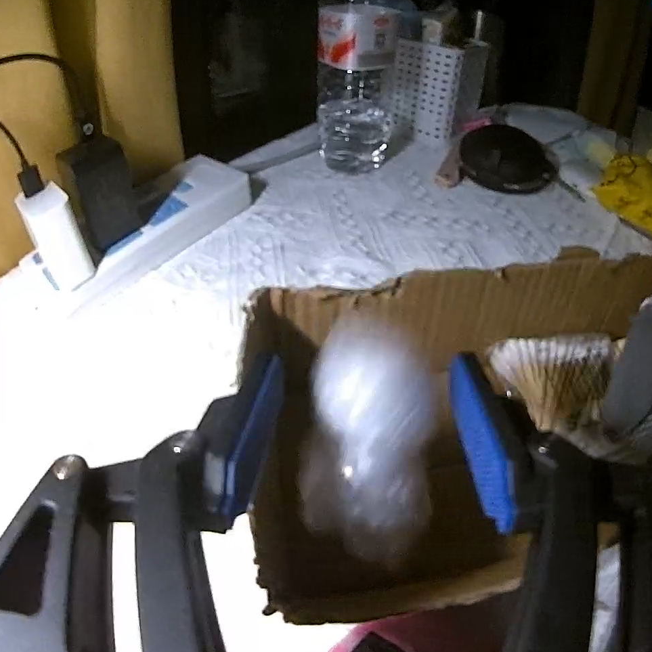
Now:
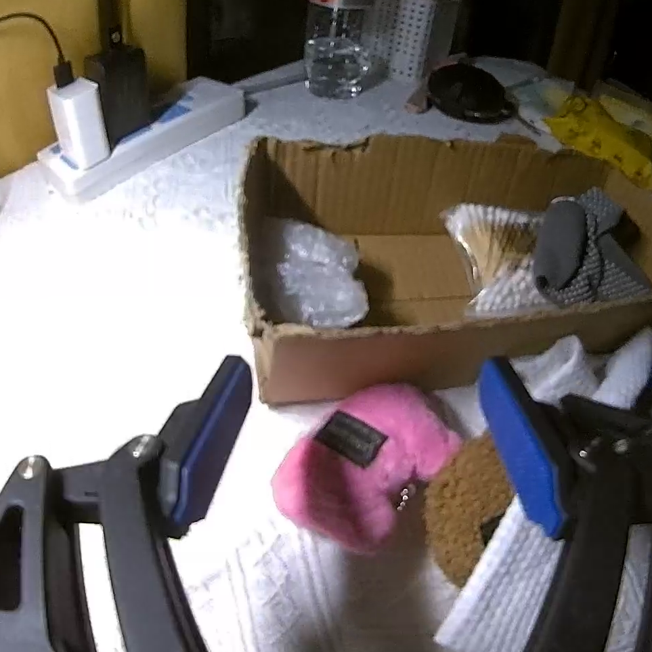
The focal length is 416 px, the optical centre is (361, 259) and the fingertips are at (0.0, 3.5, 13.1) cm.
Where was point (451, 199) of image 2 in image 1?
[499, 331]
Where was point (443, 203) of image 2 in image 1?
[490, 337]
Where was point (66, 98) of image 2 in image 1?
[33, 215]
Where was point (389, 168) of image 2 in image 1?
[427, 307]
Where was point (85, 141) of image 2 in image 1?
[64, 260]
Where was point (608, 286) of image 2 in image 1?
out of view
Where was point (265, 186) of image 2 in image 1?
[273, 341]
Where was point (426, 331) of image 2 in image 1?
[480, 598]
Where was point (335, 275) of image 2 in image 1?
[369, 474]
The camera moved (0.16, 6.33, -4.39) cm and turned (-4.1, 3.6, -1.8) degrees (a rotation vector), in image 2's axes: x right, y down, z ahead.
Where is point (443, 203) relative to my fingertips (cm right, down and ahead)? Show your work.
Same point in image 1: (490, 337)
Lens distortion: small
With the camera's turn undone = (490, 337) rotated by (4.1, -3.6, 1.8) degrees = (459, 309)
Parallax in y = 309 - 203 = 106 px
Pixels from centre = 309 - 259 = 50 px
Depth = (focal length · move down - pixels from centre · move ahead) / parallax = (416 · 6.33 - 50 · (-4.39)) / 106 = (2633.28 - (-219.5)) / 106 = 2852.78 / 106 = 26.9 cm
Right of the camera = (x - centre x) · depth / focal length = (443 - 361) · 26.9 / 416 = 5.3 cm
Down from the camera = (y - centre y) · depth / focal length = (203 - 259) · 26.9 / 416 = -3.6 cm
Offset = (right, down, depth) - fingertips = (5.3, -3.6, 26.9) - (0.0, 3.5, 13.1) = (5.3, -7.1, 13.8) cm
If I closed now, would that point be between the fingertips? no
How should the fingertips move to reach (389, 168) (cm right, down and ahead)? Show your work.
Same point in image 1: (427, 307)
Lens distortion: small
With the camera's turn undone = (427, 307) rotated by (4.1, -3.6, 1.8) degrees = (399, 278)
Parallax in y = 278 - 168 = 110 px
Pixels from centre = 278 - 259 = 19 px
Depth = (focal length · move down - pixels from centre · move ahead) / parallax = (416 · 6.33 - 19 · (-4.39)) / 110 = (2633.28 - (-83.41)) / 110 = 2716.69 / 110 = 24.7 cm
Right of the camera = (x - centre x) · depth / focal length = (389 - 361) · 24.7 / 416 = 1.7 cm
Down from the camera = (y - centre y) · depth / focal length = (168 - 259) · 24.7 / 416 = -5.4 cm
Offset = (right, down, depth) - fingertips = (1.7, -5.4, 24.7) - (0.0, 3.5, 13.1) = (1.7, -8.9, 11.6) cm
If I closed now, would that point be between the fingertips? no
